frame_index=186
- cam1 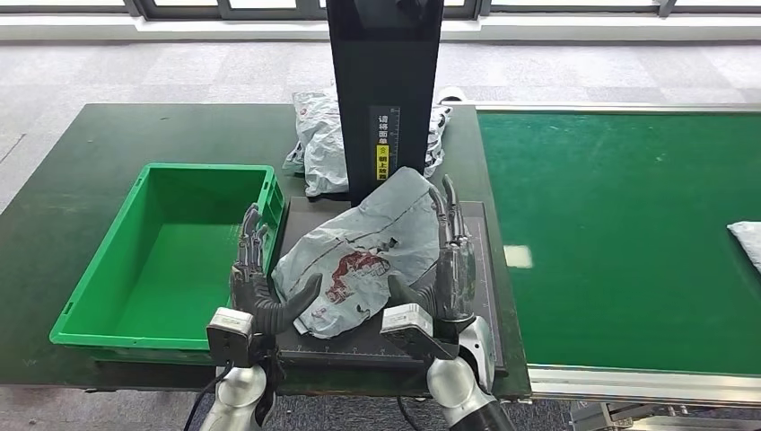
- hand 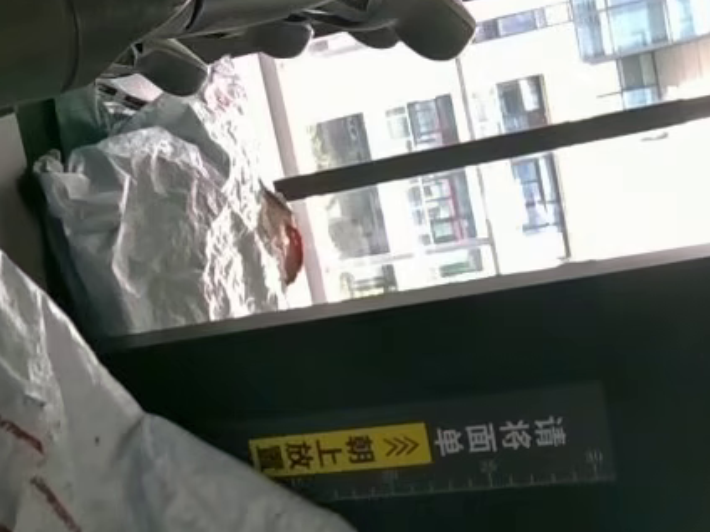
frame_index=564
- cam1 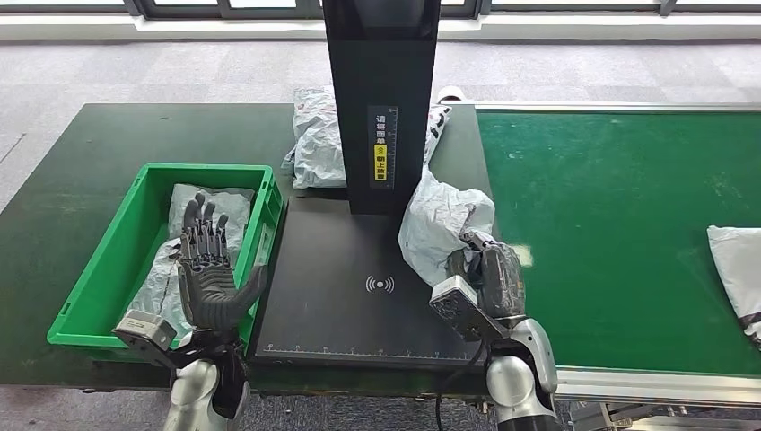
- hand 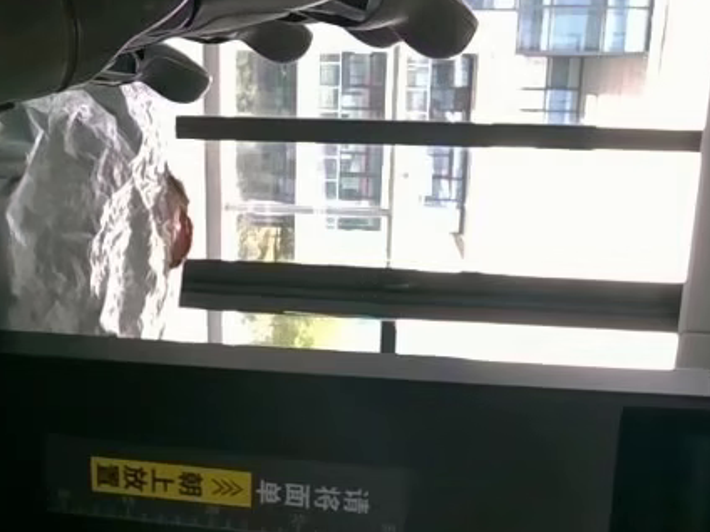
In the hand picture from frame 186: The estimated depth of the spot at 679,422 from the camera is 306 mm.
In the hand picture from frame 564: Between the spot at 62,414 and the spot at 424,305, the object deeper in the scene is the spot at 424,305.
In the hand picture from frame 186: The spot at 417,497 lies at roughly 333 mm from the camera.
